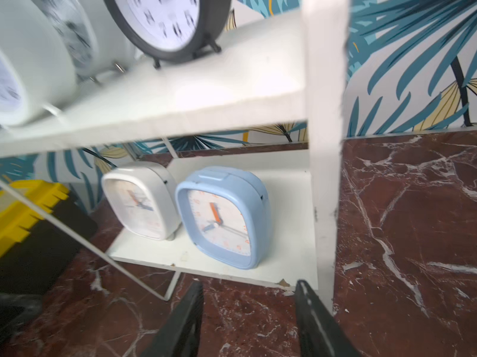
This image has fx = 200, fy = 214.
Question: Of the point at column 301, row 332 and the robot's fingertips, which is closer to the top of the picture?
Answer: the robot's fingertips

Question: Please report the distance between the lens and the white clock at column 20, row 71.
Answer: 133 mm

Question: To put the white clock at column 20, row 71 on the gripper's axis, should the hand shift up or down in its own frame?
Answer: up

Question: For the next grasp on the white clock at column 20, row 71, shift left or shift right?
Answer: left

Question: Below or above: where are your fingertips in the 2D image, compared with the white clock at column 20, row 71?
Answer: below

